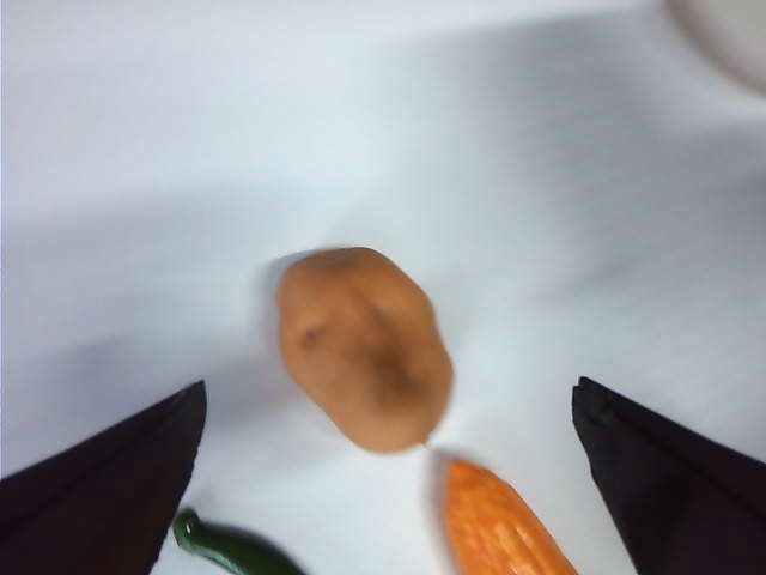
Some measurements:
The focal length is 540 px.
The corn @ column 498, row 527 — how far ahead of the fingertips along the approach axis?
approximately 0.060 m

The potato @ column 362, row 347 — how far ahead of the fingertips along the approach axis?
approximately 0.077 m

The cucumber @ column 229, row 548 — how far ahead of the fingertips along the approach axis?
approximately 0.060 m

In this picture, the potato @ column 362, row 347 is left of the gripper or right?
left

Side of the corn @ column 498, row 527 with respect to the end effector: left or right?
right

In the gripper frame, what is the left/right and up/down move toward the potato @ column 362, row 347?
left 0.012 m; down 0.025 m

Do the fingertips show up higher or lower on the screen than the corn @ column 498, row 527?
higher

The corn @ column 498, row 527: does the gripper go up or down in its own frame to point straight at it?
down

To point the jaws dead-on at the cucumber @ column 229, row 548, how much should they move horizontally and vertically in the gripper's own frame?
left 0.068 m; down 0.109 m

